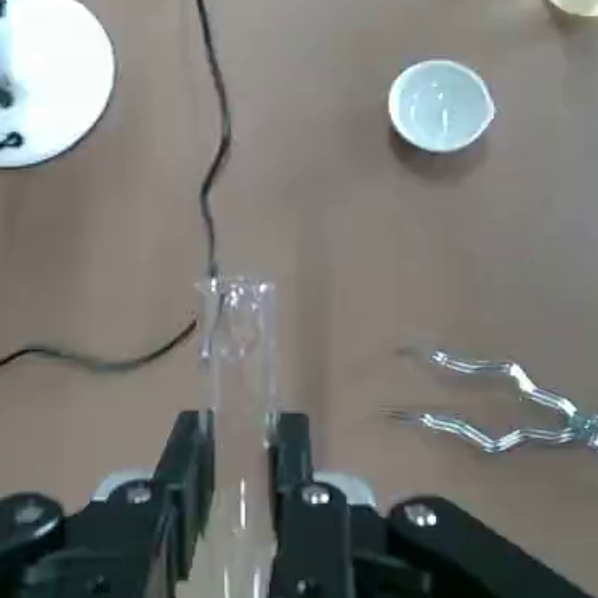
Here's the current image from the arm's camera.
the small white dish at (441, 105) how wide
Use cm. Number only.
6.6
